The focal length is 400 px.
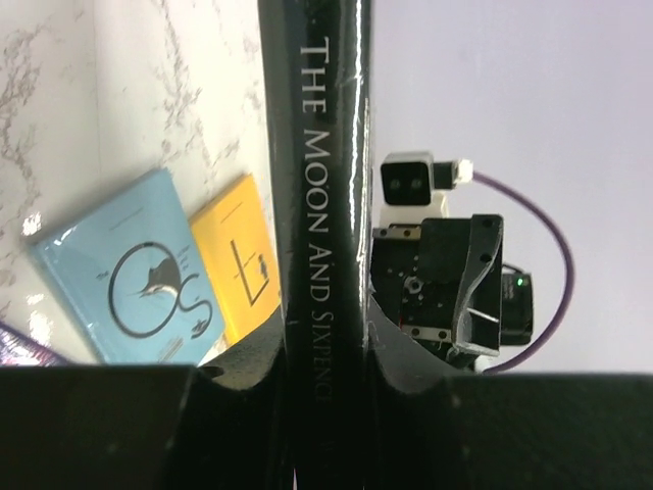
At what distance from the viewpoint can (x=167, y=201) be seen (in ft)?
1.305

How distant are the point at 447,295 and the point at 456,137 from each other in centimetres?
55.0

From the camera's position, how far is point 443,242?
30.9cm

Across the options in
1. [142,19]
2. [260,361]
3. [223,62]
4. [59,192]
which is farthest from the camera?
[223,62]

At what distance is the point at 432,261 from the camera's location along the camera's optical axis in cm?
30.7

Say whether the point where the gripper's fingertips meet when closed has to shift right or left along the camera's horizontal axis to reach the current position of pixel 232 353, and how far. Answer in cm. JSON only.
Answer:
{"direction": "left", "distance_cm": 2.1}

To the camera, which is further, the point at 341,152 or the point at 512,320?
the point at 512,320

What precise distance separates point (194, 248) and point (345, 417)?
385 millimetres

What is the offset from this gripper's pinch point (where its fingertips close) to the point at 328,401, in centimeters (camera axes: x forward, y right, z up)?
(-6.2, 0.1, -1.6)

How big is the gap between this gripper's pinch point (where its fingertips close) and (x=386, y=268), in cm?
18.3

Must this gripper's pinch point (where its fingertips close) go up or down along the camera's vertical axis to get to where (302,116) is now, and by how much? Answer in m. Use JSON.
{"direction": "up", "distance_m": 0.040}

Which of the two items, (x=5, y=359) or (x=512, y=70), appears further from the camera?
(x=512, y=70)

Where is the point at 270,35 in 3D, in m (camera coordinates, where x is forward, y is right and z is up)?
(0.066, -0.010, 0.035)

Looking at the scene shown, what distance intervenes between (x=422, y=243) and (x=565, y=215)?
54.4 centimetres

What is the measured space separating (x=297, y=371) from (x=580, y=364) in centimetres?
83.2

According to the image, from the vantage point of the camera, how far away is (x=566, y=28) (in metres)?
0.692

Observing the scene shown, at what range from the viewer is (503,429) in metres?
0.034

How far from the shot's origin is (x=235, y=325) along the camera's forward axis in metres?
0.523

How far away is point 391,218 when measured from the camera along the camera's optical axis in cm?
34.7

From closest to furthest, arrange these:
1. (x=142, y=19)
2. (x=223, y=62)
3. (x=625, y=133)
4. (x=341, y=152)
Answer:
(x=341, y=152), (x=142, y=19), (x=223, y=62), (x=625, y=133)

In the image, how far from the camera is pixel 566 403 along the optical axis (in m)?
0.032

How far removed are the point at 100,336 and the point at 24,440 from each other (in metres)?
0.354

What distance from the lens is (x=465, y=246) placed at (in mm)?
301

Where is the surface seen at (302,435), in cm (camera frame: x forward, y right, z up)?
(9.0, -0.7, -4.3)

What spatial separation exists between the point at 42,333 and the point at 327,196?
32.4cm

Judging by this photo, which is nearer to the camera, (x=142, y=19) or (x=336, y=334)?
(x=336, y=334)

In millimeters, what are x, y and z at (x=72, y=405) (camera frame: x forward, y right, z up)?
(34, -22, -14)
